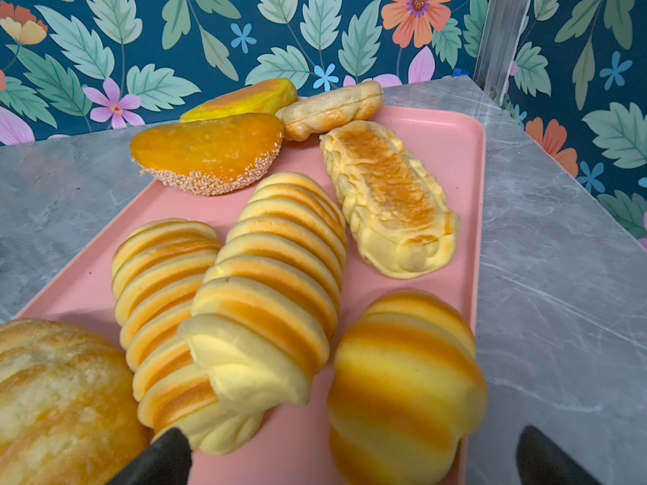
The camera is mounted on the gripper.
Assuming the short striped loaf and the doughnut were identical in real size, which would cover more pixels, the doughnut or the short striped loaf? the short striped loaf
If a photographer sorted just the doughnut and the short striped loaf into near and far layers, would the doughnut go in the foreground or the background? the background
